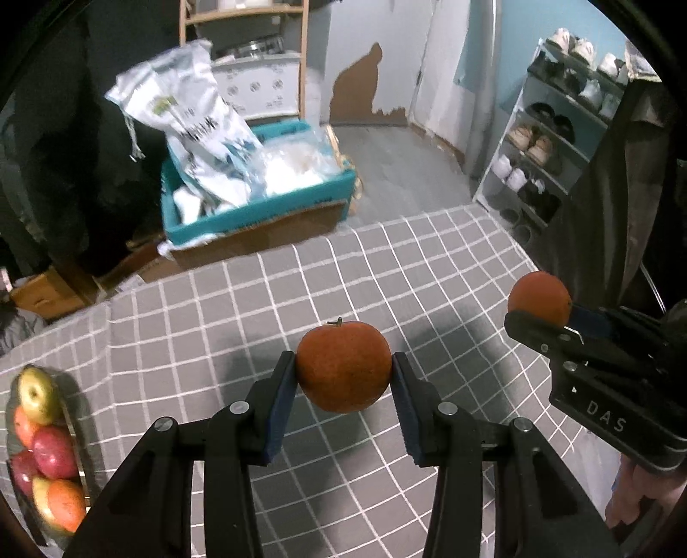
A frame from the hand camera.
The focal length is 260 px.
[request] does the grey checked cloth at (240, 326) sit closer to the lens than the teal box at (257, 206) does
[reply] Yep.
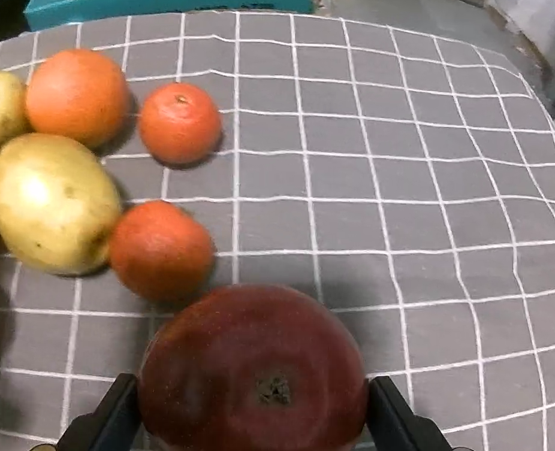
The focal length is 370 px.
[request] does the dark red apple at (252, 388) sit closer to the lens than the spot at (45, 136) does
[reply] Yep.
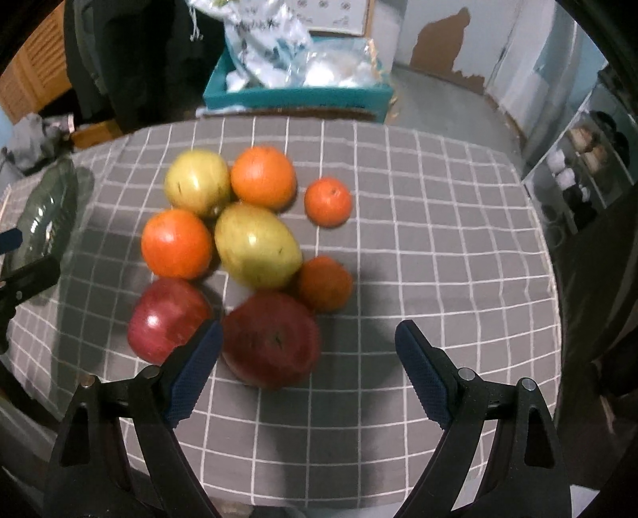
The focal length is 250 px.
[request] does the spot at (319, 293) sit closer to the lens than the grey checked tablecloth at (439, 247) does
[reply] Yep.
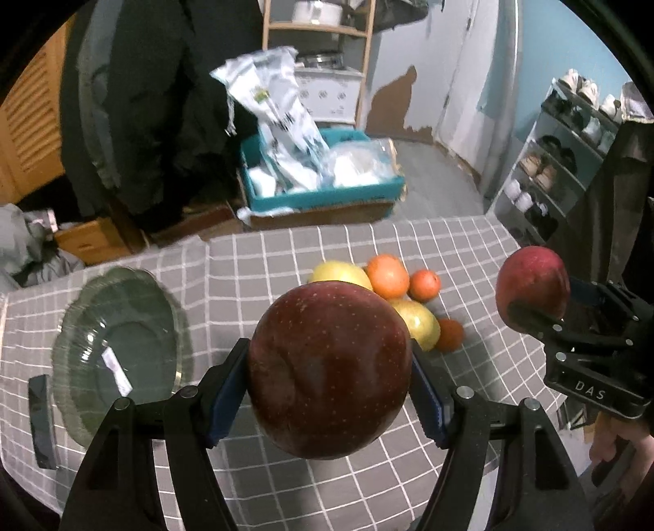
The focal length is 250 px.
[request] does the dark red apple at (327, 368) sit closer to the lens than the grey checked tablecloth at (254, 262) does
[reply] Yep.
